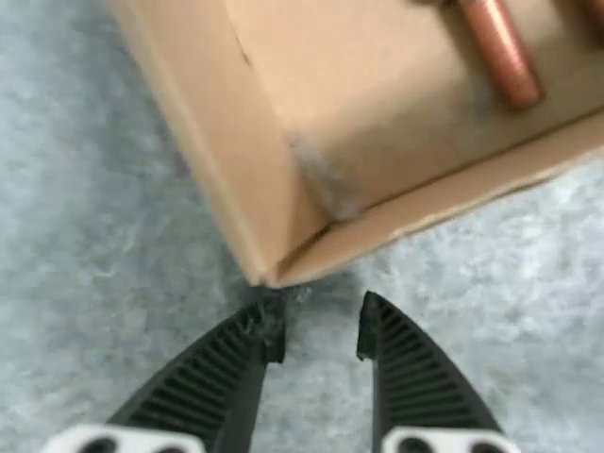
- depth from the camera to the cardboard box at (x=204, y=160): 8 cm
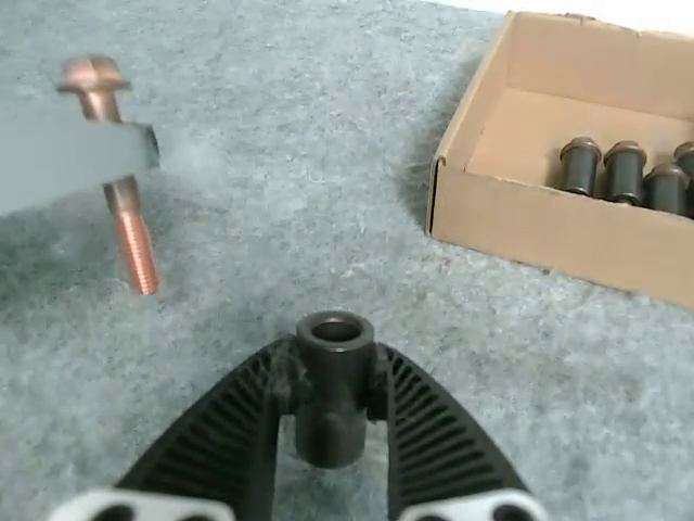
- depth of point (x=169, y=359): 21 cm
